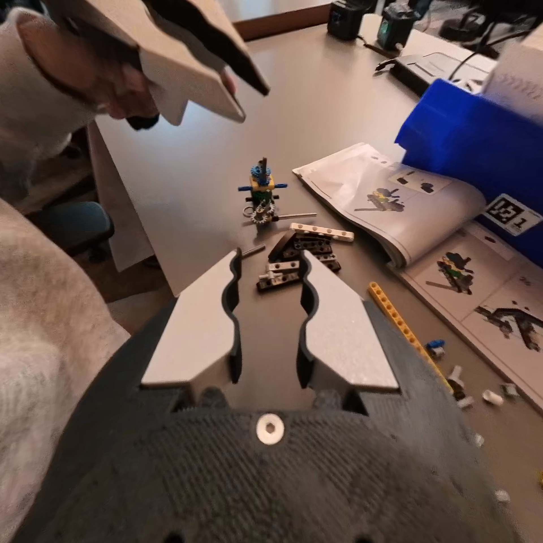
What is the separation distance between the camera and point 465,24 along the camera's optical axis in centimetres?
218.0

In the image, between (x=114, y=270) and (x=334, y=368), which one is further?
(x=114, y=270)

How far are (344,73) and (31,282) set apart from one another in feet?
1.924

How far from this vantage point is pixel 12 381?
0.390 feet

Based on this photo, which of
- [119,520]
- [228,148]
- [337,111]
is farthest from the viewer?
[337,111]

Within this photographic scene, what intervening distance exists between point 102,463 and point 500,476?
0.240m

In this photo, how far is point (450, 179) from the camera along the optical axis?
0.845 ft

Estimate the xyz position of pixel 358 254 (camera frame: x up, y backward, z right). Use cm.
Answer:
(1.8, -24.4, 9.4)

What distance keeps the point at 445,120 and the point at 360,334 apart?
0.278 meters

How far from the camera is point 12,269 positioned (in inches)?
6.33

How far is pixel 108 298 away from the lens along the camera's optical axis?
94.7 centimetres

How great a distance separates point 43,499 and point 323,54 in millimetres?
701

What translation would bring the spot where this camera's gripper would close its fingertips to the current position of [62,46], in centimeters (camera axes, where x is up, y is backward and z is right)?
(15.4, -1.8, -15.6)

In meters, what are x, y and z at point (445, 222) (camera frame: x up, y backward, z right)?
(0.049, -0.228, 0.173)

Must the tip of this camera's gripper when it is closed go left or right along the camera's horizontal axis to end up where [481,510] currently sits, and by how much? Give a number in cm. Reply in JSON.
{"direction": "right", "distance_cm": 3.9}

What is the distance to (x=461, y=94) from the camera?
0.693ft

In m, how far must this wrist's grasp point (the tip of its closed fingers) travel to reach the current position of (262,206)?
0.098

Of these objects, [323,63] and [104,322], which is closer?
[104,322]

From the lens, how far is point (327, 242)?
0.246 meters

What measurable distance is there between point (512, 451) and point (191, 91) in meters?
0.325

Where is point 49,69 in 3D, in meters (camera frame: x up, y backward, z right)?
(0.166, -0.187, -0.182)

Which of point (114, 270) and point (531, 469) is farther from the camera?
point (114, 270)

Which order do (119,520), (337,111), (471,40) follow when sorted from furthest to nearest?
(471,40) → (337,111) → (119,520)

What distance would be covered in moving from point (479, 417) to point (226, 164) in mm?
369

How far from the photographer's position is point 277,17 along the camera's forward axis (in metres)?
0.539

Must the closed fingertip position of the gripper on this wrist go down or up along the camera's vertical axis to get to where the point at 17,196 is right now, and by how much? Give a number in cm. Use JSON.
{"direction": "up", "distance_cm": 7.3}

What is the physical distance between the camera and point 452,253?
0.238 meters
